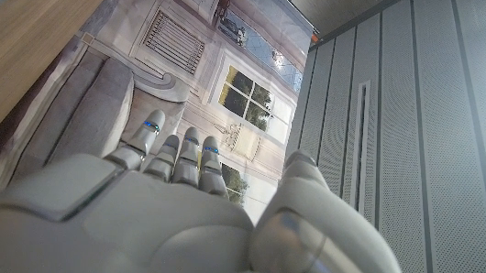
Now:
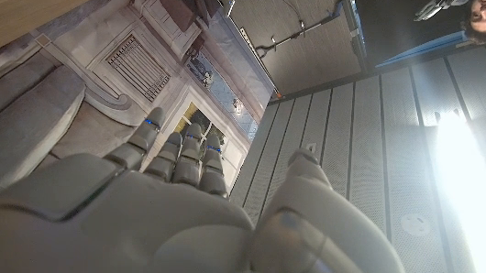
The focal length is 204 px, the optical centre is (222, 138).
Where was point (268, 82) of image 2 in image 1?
[305, 24]
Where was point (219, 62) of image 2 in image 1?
[249, 15]
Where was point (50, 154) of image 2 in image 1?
[121, 141]
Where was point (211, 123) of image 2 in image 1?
[254, 82]
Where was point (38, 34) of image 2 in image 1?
[83, 33]
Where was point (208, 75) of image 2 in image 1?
[241, 32]
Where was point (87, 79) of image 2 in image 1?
[132, 66]
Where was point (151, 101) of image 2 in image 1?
[193, 73]
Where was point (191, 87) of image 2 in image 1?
[226, 50]
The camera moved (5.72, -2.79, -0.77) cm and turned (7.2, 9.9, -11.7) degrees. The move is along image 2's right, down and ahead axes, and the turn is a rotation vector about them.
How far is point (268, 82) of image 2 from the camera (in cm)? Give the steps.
Match in image 1: (305, 24)
Lens distortion: small, but non-square pixels can throw off triangulation
Depth by eye ≈ 110.0 cm
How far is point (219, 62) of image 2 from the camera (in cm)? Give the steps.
Match in image 1: (249, 15)
Lens distortion: small, but non-square pixels can throw off triangulation
Depth by eye ≈ 90.4 cm
